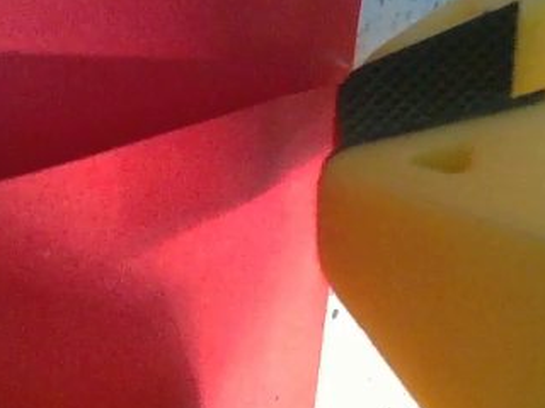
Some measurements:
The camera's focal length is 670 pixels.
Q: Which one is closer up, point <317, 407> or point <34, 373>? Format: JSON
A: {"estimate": "point <34, 373>"}
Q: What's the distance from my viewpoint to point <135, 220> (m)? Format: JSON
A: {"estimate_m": 0.074}
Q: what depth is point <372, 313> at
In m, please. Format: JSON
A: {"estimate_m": 0.068}
